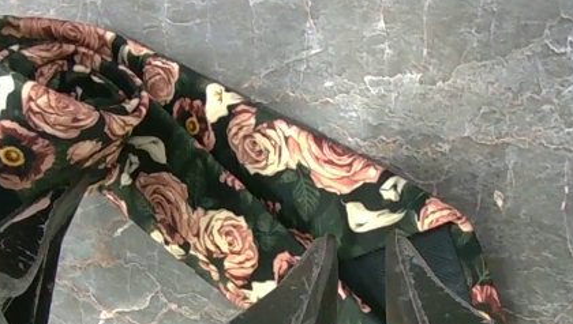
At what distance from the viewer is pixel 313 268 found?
0.118 metres

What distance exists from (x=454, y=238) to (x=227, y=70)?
0.110 meters

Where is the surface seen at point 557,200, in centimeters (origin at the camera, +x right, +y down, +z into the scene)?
(8.1, 1.2, 16.7)

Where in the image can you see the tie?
(201,195)

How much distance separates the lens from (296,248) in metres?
0.204

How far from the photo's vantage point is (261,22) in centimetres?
22.3

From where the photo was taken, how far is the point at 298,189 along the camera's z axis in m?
0.206

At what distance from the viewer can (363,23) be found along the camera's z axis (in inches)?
7.86

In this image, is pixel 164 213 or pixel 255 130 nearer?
pixel 255 130

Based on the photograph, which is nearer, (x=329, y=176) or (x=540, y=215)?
(x=540, y=215)

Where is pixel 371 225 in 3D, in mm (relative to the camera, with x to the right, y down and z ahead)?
(28, 21, 189)

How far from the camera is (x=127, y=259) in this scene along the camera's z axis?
268 millimetres

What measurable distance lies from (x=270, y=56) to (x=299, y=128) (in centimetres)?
3.3

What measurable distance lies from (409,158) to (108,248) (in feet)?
0.492

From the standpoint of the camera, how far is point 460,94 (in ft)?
0.598

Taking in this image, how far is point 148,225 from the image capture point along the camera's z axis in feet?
0.800

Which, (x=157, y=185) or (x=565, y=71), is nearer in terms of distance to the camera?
(x=565, y=71)

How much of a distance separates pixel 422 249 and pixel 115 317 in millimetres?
158
